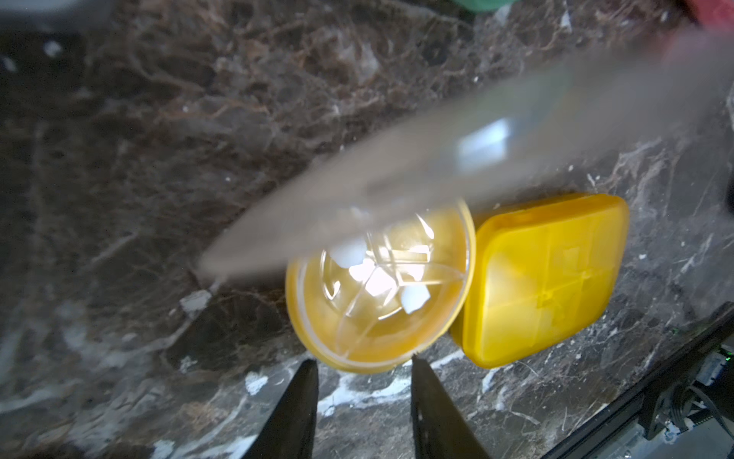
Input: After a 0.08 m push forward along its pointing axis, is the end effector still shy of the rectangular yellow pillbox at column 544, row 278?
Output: Nope
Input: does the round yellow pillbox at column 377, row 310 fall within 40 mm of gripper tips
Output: Yep
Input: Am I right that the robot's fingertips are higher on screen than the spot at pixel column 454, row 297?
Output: Nope
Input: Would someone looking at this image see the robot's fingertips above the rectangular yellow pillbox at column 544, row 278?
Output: Nope
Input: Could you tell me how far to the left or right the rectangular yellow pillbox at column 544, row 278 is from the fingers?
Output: 8.1 cm to the right
